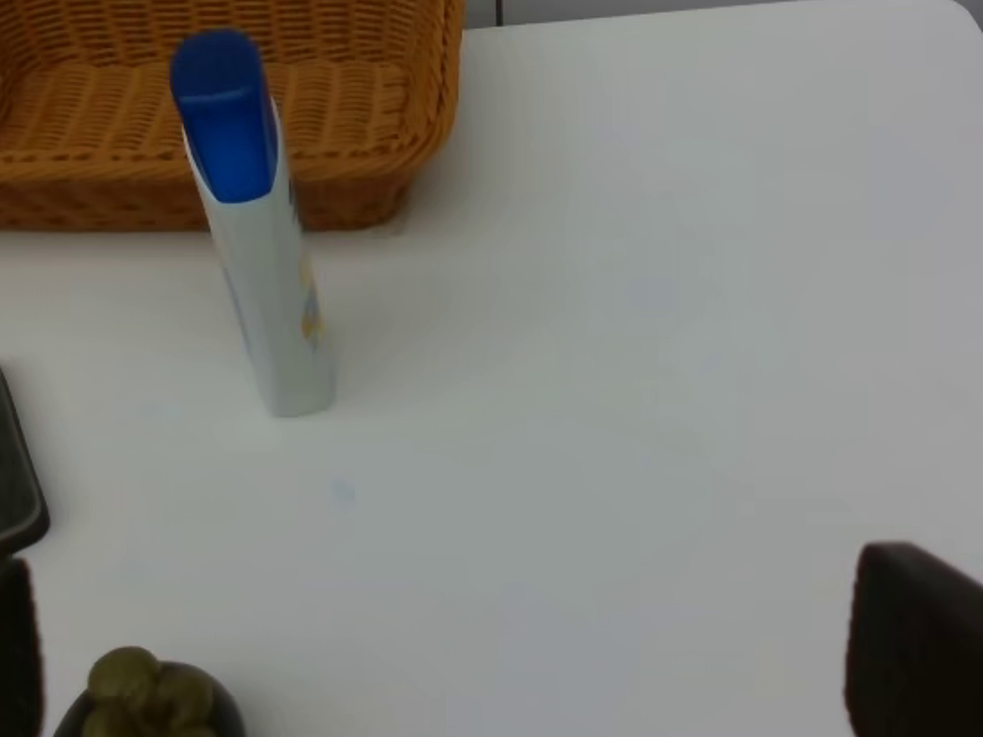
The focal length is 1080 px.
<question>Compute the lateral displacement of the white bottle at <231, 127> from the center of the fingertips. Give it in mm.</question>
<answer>55 millimeters to the left.</answer>
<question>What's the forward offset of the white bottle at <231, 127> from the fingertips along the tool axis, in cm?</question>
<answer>25.8 centimeters.</answer>
